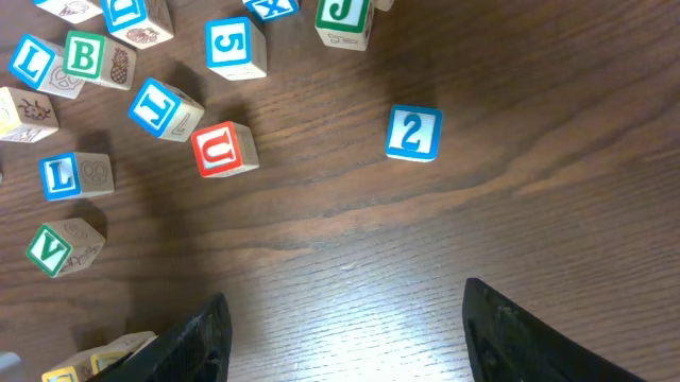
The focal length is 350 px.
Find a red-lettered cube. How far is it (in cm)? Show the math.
Pixel: (223, 142)
Edges: (217, 124), (231, 174)
Apparent size = √((231 - 217)² + (174 - 124)²) = 52 px
Real size ≈ 3.3 cm
Distance = focal length · real size / apparent size = 350 · 3.3 / 52 = 22.2 cm
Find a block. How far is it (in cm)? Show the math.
Pixel: (414, 133)
Edges: (410, 159), (417, 108)
Apparent size = √((417 - 410)² + (159 - 108)²) = 51 px
Real size ≈ 3.0 cm
Distance = focal length · real size / apparent size = 350 · 3.0 / 51 = 20.6 cm
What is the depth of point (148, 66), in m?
0.26
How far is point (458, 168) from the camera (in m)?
0.23
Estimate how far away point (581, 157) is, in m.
0.22
